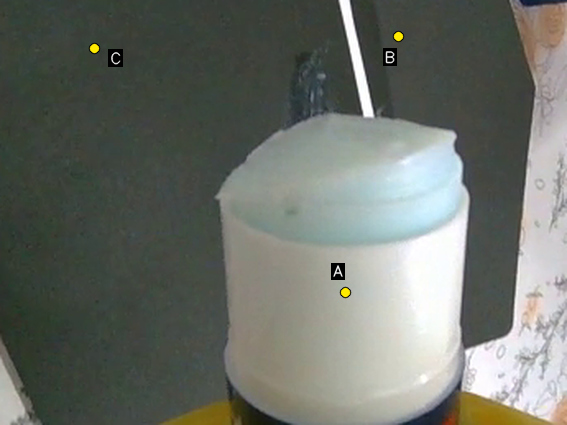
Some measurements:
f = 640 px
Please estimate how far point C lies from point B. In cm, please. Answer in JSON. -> {"result_cm": 9.9}
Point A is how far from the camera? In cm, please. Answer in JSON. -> {"result_cm": 5.5}
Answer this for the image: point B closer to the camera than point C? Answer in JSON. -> {"result": false}
